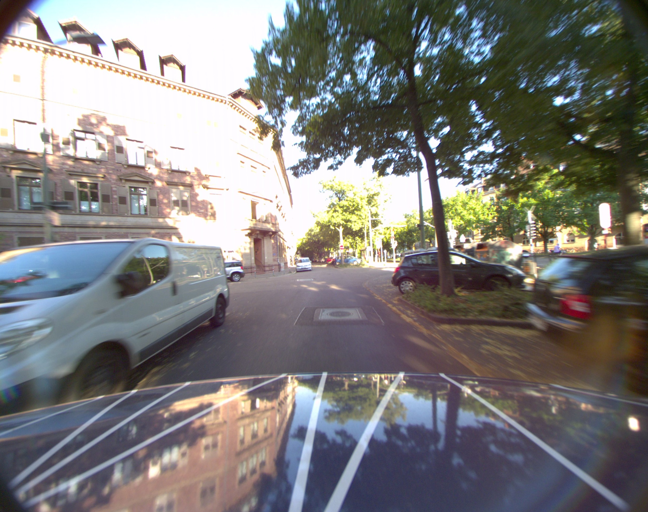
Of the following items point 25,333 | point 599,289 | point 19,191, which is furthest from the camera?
point 19,191

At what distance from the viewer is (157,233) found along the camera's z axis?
18520 mm

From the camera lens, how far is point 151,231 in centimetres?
1830

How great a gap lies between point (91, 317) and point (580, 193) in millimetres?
11888

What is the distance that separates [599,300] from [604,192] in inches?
293

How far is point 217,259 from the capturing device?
5712 mm

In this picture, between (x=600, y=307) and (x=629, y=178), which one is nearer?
(x=600, y=307)

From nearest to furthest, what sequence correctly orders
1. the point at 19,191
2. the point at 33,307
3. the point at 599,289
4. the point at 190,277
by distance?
the point at 33,307 → the point at 599,289 → the point at 190,277 → the point at 19,191

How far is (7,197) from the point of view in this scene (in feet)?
47.7

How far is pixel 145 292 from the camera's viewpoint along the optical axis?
10.9 feet

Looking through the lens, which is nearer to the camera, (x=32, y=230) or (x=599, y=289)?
(x=599, y=289)

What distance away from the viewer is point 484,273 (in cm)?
677

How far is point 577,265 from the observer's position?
302 centimetres

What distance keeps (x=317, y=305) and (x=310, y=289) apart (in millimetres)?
3393

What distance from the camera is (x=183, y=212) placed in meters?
19.5

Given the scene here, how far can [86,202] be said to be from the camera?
54.6 ft

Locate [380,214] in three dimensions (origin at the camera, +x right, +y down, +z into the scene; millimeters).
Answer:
(8596, -6786, 35271)

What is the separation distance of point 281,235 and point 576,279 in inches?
1158

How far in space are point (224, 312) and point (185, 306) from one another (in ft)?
5.89

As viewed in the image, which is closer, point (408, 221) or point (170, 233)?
point (170, 233)

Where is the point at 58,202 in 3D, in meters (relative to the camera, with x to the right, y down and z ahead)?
(-18.45, -3.88, 15.76)

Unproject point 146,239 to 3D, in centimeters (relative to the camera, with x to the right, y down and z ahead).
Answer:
(-1425, -148, 1817)

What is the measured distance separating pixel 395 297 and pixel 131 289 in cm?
762
